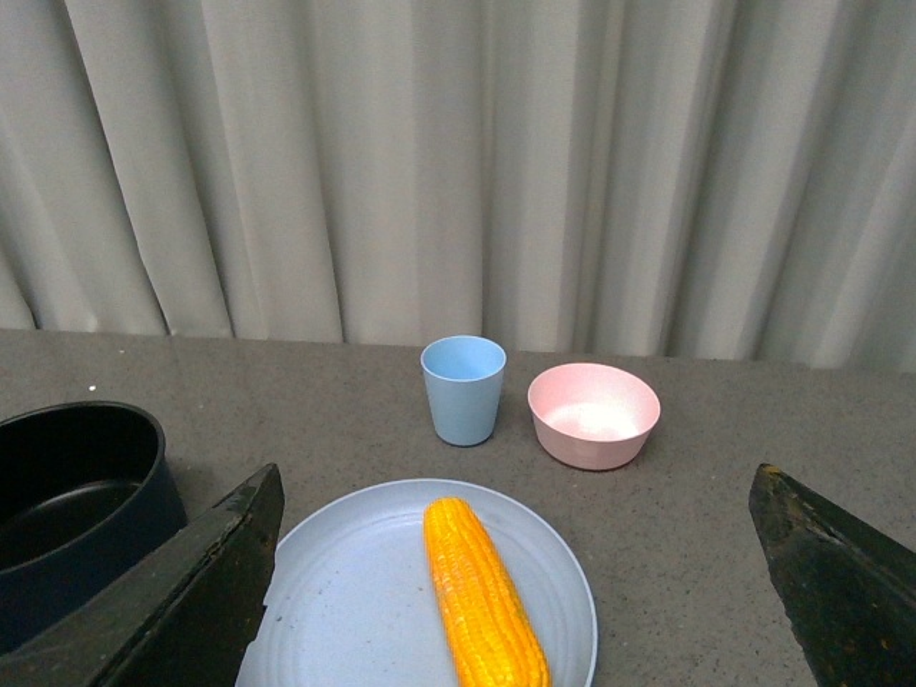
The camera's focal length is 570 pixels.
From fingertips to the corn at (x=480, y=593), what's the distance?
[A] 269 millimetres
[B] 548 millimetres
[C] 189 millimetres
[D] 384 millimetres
[A] 269 millimetres
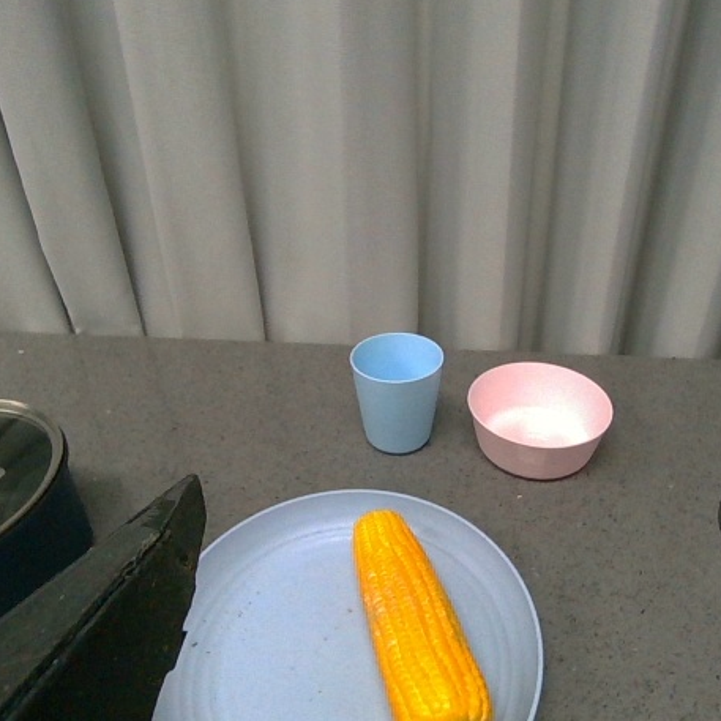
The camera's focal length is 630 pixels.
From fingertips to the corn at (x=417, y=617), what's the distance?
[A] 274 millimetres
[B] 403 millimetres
[A] 274 millimetres
